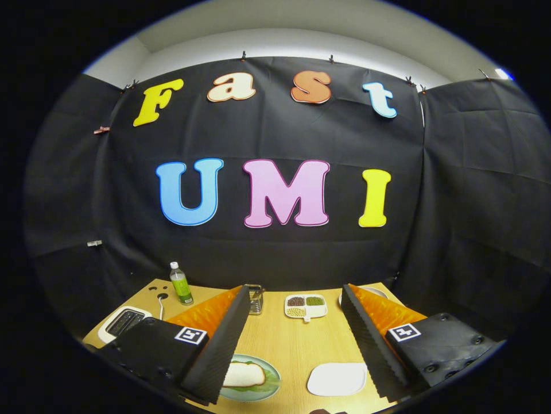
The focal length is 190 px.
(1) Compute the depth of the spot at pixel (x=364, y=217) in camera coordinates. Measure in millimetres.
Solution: ~790 millimetres
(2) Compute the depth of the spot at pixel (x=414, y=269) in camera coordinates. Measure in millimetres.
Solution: ~784 millimetres
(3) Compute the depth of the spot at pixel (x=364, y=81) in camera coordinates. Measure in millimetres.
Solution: ~724 millimetres
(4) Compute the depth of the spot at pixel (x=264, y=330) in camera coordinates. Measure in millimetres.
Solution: ~479 millimetres
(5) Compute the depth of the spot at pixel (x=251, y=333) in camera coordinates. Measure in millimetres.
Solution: ~466 millimetres
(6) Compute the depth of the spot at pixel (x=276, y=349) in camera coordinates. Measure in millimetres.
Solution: ~386 millimetres
